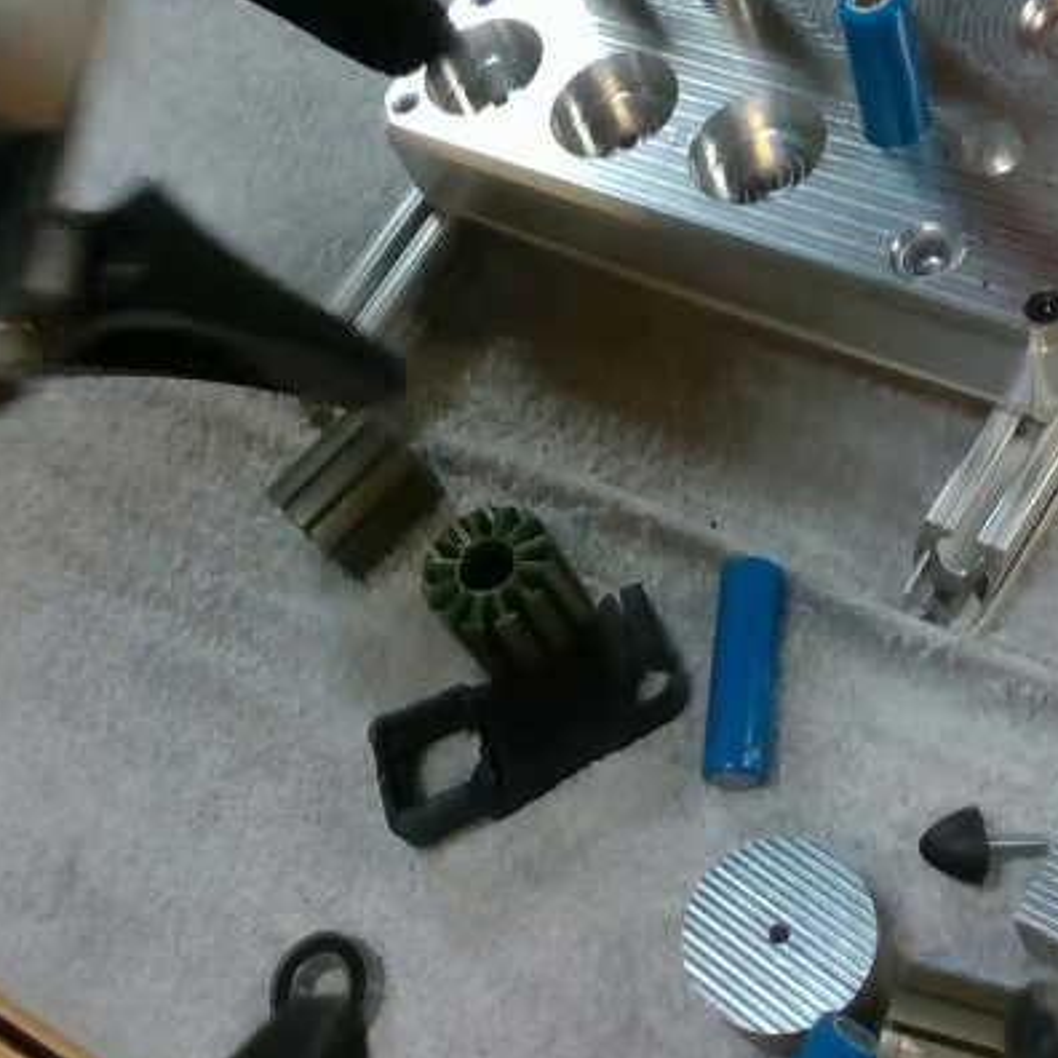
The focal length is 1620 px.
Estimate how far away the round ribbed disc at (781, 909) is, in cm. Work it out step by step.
Real span ≈ 4.8 cm
Opposite edges: (781, 840), (781, 1035)
Apparent span = 1035 - 840 = 195 px
Distance from the camera = focal length × real span / apparent span = 1620 × 4.8 / 195 = 39.9 cm
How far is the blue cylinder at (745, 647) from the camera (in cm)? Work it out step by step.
Real span ≈ 6.5 cm
Opposite edges: (736, 790), (752, 560)
Apparent span = √((752 - 736)² + (790 - 560)²) = 231 px
Distance from the camera = focal length × real span / apparent span = 1620 × 6.5 / 231 = 45.6 cm
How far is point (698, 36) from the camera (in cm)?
48.9
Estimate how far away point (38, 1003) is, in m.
0.478
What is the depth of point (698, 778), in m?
0.445
